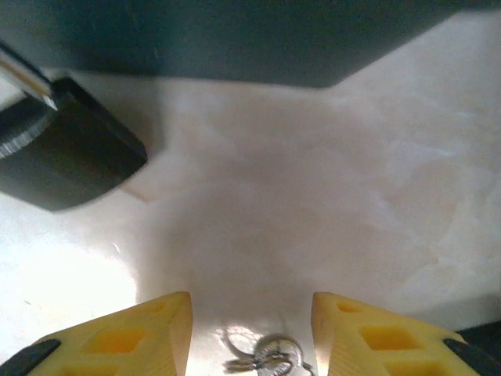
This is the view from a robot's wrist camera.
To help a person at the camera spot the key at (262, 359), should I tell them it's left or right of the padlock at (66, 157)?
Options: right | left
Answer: right
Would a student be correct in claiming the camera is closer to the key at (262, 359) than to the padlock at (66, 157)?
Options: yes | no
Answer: no
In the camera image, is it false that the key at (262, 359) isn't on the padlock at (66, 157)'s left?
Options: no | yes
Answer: no
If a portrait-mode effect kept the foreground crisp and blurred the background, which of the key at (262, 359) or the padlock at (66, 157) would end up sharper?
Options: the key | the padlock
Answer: the padlock
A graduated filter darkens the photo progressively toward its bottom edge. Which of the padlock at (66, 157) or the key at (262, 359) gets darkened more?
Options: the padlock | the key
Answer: the key
